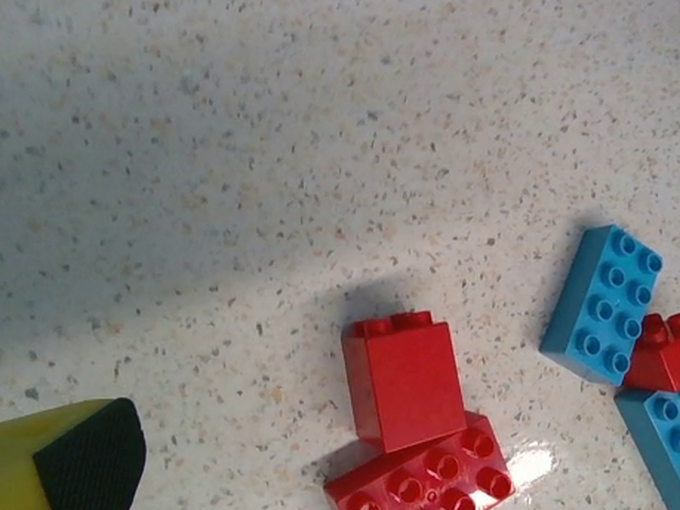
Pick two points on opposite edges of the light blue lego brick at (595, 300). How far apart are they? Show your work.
Real span ~ 3.6 cm
Endpoints: (564, 288), (642, 318)
Apparent span = sqrt((642 - 564)**2 + (318 - 288)**2) = 84 px
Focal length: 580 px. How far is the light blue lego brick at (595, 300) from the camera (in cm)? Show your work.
Distance = focal length * real span / apparent span = 580 * 3.6 / 84 = 24.9 cm
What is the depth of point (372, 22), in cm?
24.9
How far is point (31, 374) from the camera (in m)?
0.183
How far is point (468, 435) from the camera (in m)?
0.214
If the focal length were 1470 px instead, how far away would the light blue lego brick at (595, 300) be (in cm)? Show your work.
Distance = focal length * real span / apparent span = 1470 * 3.6 / 84 = 63.0 cm
